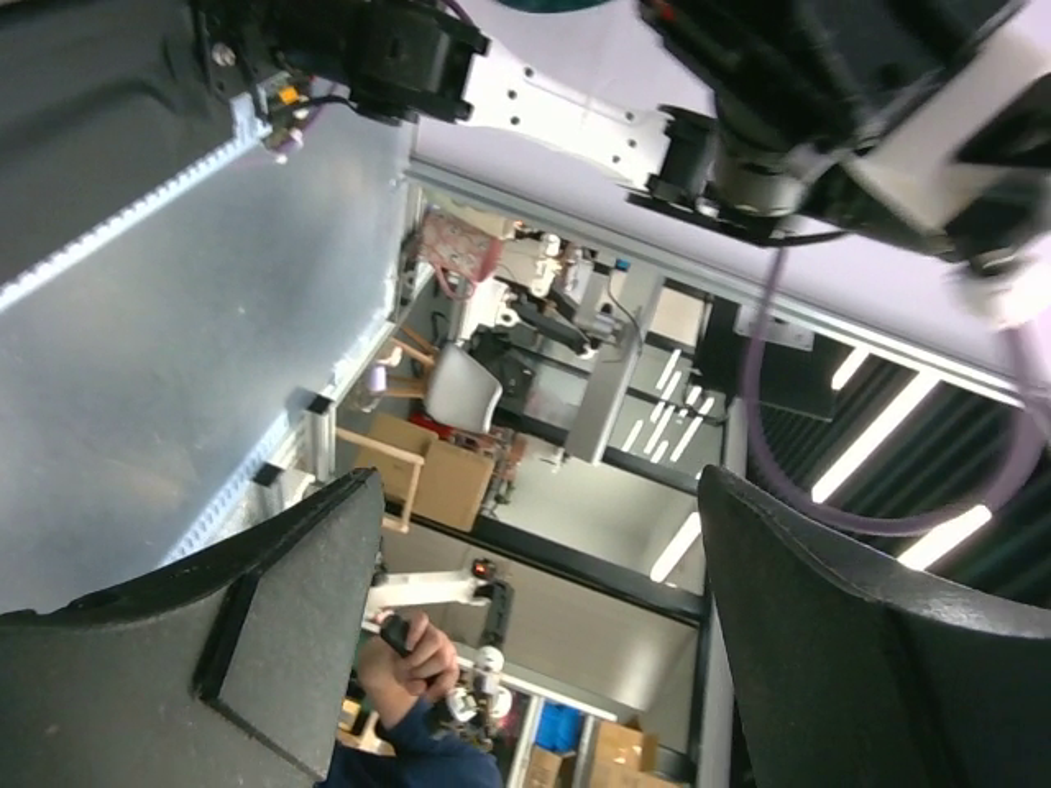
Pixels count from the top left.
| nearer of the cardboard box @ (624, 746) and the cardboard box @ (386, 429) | The cardboard box @ (624, 746) |
